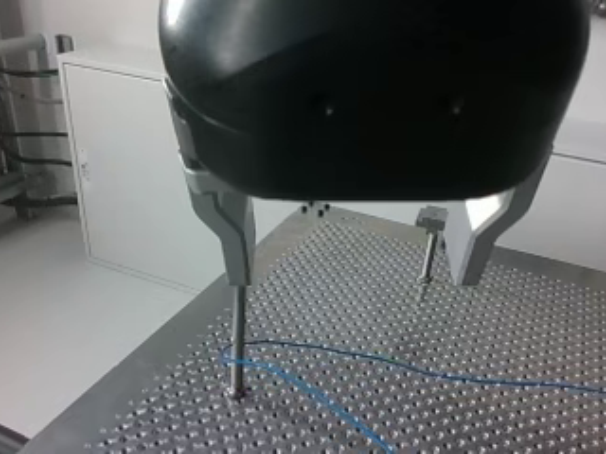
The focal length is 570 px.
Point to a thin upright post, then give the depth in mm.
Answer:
(235,349), 552 mm

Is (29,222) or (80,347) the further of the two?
(29,222)

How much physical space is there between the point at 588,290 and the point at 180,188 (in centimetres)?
121.7

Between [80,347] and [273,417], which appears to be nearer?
[273,417]

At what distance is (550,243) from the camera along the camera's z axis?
4.352 feet

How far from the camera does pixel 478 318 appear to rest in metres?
0.73

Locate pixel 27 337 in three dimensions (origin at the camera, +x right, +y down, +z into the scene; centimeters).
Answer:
(-79.2, 31.9, 166.4)

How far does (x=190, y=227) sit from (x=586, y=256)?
1104 millimetres

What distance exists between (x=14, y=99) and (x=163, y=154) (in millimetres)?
767

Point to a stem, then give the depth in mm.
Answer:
(428, 258), 790 mm

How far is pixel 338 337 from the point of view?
0.68 meters

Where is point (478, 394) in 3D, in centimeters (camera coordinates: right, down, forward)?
(18.7, 17.9, 60.7)

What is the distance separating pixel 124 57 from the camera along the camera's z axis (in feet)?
5.75

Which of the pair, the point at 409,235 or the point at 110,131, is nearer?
the point at 409,235

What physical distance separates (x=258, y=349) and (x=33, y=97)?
5.897 ft

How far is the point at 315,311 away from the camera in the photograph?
0.72 m

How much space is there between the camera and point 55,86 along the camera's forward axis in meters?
2.06

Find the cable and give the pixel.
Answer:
(432, 373)

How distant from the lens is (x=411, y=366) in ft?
2.10

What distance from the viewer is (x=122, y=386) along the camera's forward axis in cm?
58.3
